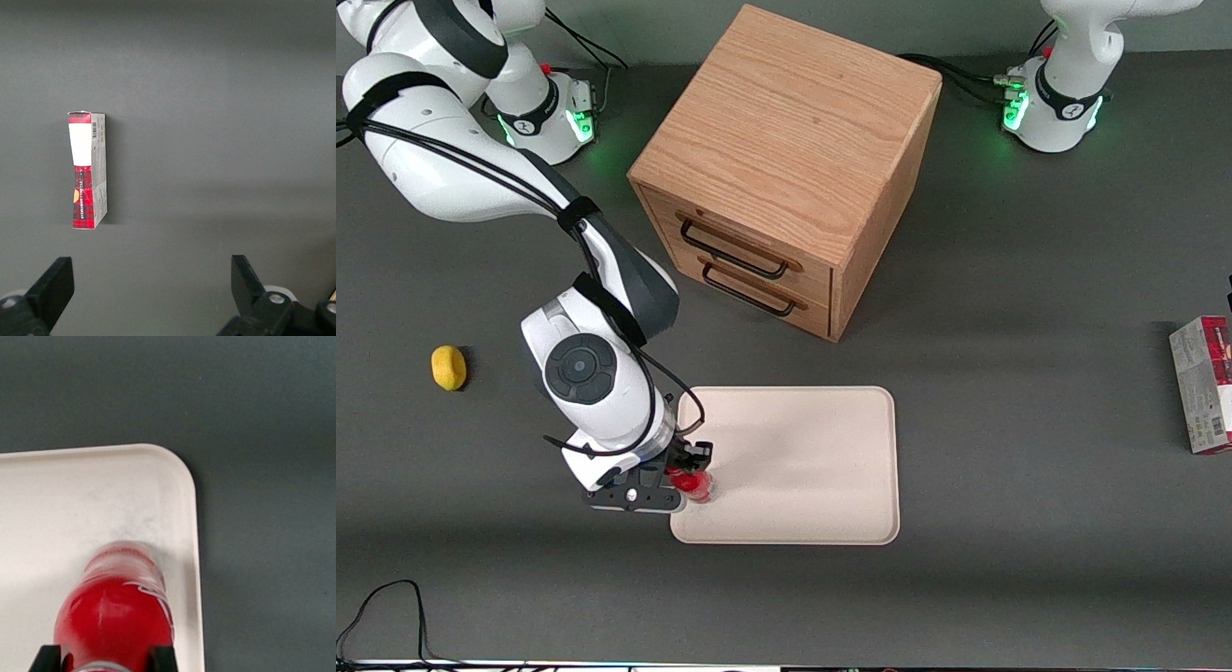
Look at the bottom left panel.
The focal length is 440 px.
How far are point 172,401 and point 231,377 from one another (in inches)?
1.69

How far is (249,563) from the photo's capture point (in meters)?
0.301

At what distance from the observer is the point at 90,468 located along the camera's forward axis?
295mm

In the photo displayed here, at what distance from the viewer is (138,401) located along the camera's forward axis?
0.301 meters

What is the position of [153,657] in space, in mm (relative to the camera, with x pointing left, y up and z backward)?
(5, -52, -147)

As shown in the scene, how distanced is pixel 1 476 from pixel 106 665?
0.208 m

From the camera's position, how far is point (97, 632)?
143 millimetres

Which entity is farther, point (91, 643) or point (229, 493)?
point (229, 493)

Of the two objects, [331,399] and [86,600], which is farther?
[331,399]

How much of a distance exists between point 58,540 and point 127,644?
0.546ft

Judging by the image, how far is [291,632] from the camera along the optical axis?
11.87 inches

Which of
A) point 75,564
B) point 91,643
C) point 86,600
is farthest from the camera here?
point 75,564

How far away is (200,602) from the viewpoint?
11.62 inches

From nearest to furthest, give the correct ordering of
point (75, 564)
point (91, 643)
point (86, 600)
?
point (91, 643) → point (86, 600) → point (75, 564)

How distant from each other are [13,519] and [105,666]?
0.648 feet

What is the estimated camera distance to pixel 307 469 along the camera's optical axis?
305 millimetres

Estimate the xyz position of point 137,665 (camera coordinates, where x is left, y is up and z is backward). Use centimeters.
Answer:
(0.9, -4.9, -13.2)

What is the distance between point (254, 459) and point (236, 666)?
141 mm

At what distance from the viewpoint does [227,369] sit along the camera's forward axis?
1.000 ft

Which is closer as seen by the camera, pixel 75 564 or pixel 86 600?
pixel 86 600

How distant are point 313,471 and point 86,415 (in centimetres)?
15.8

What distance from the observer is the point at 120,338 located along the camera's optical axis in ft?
0.992

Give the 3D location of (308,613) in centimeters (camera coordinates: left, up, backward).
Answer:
(-9.4, -7.4, -30.2)
